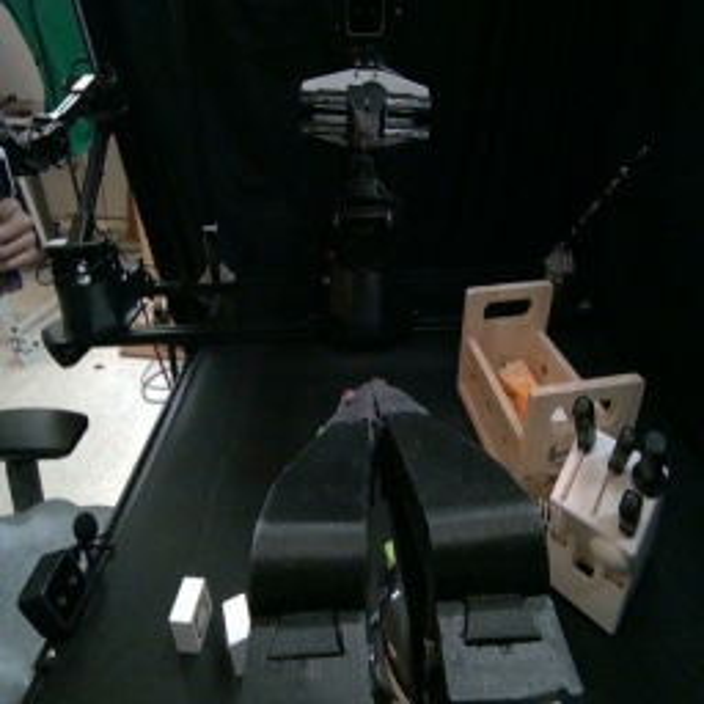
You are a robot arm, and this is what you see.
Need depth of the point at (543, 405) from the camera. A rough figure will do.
~45 cm
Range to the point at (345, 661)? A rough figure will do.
~7 cm
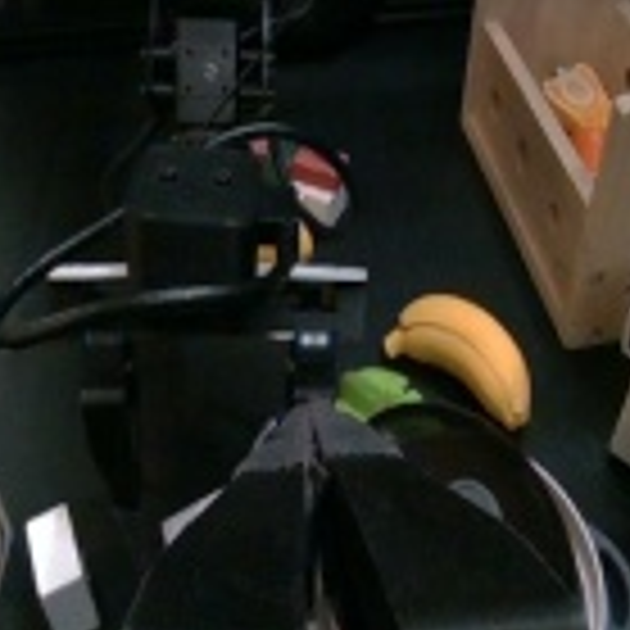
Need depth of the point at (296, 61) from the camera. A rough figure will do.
~70 cm
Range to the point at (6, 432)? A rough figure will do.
~44 cm
